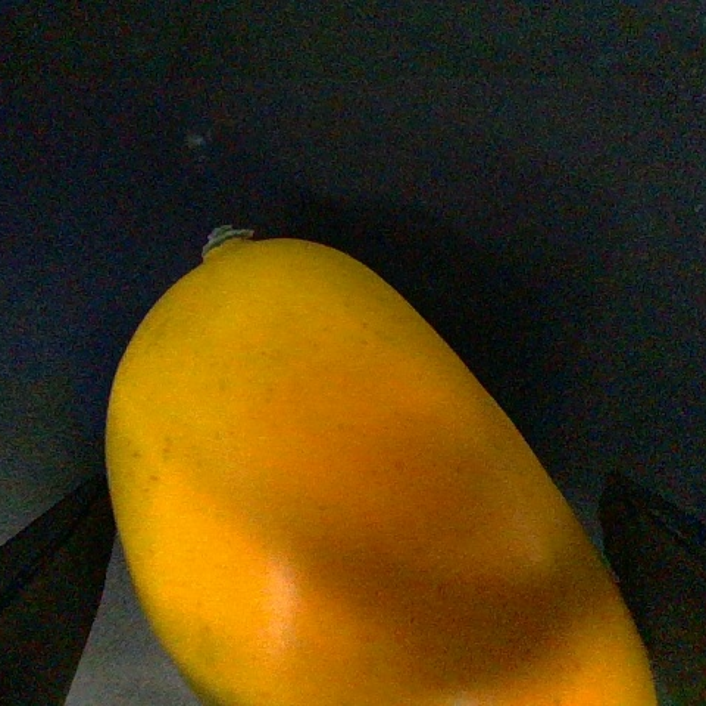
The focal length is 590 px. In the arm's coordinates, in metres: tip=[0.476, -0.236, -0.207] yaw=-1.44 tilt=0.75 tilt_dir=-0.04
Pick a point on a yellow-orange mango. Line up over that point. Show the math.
Yellow-orange mango: at (340, 500)
Spot straight below the gripper: (342, 491)
Error right in the image: about -0.008 m
Error up in the image: about -0.001 m
Image right, in the arm's axes = (cos(yaw), sin(yaw)) = (cos(-1.44), sin(-1.44)) = (0.130, -0.991)
Image up, in the arm's axes = (-sin(yaw), cos(yaw)) = (0.991, 0.130)
Move = error right * image right + error up * image up = -0.008 * (0.130, -0.991) + (-0.001) * (0.991, 0.130) = (-0.002, 0.008) m
Target = tip + move = (0.476, -0.236) + (-0.002, 0.008) = (0.474, -0.228) m
Distance to move = sqrt((-0.002)^2 + 0.008^2) = 0.008 m
Lined up before the move (within 0.02 m)? 0.008 < 0.02, so yes
